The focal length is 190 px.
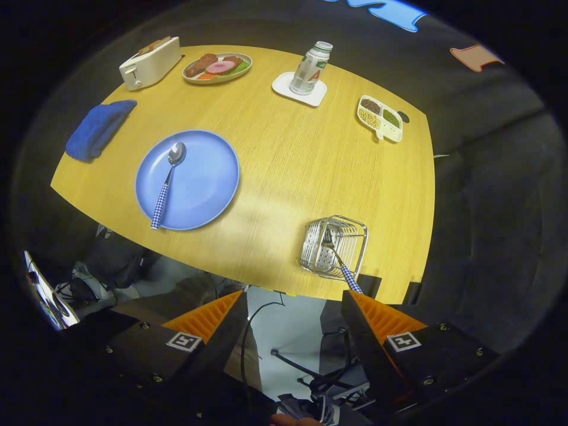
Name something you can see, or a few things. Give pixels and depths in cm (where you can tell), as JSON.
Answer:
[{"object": "wire holder", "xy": [332, 247]}, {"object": "round plate", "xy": [205, 183], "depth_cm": 33.3}]

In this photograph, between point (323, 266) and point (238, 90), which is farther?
point (238, 90)

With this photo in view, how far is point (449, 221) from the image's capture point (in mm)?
544

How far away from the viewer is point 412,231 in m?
0.39

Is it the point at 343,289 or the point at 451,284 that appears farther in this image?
the point at 451,284

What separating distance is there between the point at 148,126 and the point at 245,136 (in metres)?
0.26

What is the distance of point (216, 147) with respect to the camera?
340 millimetres

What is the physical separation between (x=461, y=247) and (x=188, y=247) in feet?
2.74

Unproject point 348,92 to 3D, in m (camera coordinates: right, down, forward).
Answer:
(0.185, -0.424, 0.453)

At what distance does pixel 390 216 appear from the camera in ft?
1.28

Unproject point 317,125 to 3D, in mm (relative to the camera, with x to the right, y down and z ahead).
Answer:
(74, -236, 406)

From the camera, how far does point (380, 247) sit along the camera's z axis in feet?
1.23

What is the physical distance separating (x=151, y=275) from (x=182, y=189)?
34.09 inches

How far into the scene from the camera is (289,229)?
35.3cm

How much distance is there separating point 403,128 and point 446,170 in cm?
37.0

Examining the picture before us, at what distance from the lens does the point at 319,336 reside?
95.5 centimetres

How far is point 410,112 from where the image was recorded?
49.4 cm

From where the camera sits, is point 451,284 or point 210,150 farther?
point 451,284
